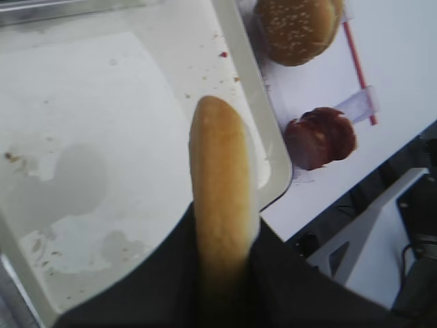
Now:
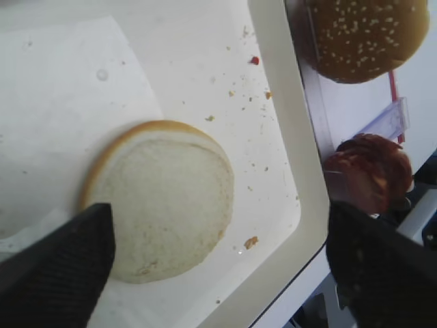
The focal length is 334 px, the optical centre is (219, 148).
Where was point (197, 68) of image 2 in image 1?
[178, 59]
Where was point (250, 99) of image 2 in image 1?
[221, 82]
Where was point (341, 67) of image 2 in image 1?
[282, 52]
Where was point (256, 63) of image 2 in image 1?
[225, 56]
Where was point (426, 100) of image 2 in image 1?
[399, 89]
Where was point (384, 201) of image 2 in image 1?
[324, 151]
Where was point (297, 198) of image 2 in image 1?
[266, 159]
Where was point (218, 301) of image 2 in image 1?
hidden
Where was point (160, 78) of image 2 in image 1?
[152, 64]
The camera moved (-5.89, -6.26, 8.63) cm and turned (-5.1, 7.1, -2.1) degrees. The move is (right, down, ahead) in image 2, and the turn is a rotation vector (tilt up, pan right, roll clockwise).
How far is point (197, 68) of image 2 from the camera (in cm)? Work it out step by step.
Match in image 1: (178, 59)
Lens distortion: small
Corrected for the turn = (178, 59) rotated by (5.1, -7.1, 2.1) degrees = (137, 21)
Parallax in x = 137 - 197 = -60 px
Pixels from centre = 137 - 219 = -82 px
Depth = (focal length * move right - pixels from centre * move ahead) / parallax = (334 * (-5.89) - (-82) * 8.63) / (-60) = (-1967.26 - (-707.66)) / (-60) = -1259.6 / (-60) = 21.0 cm
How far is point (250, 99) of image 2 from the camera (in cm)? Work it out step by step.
Match in image 1: (221, 82)
Lens distortion: small
Corrected for the turn = (221, 82) rotated by (5.1, -7.1, 2.1) degrees = (182, 49)
Parallax in x = 182 - 250 = -68 px
Pixels from centre = 182 - 219 = -37 px
Depth = (focal length * move right - pixels from centre * move ahead) / parallax = (334 * (-5.89) - (-37) * 8.63) / (-68) = (-1967.26 - (-319.31)) / (-68) = -1647.95 / (-68) = 24.2 cm
